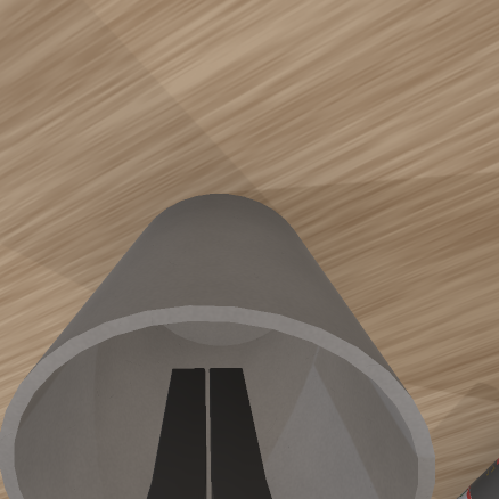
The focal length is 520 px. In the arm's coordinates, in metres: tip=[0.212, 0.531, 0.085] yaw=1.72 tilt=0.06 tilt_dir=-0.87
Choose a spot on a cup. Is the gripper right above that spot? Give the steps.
Cup: pixel (287, 377)
Spot straight below the gripper: (214, 280)
Error right in the image ≈ 0.022 m
Error up in the image ≈ -0.021 m
Image right, in the arm's axes = (cos(yaw), sin(yaw)) = (cos(1.72), sin(1.72)) = (-0.149, 0.989)
Image up, in the arm's axes = (-sin(yaw), cos(yaw)) = (-0.989, -0.149)
Move = error right × image right + error up × image up = 0.022 × (-0.149, 0.989) + (-0.021) × (-0.989, -0.149) = (0.017, 0.025) m
Goal = tip + move = (0.212, 0.531) + (0.017, 0.025) = (0.229, 0.556) m
Distance to move = √(0.017² + 0.025²) = 0.030 m
Lined up (within 0.02 m)? 0.030 ≥ 0.02, so no
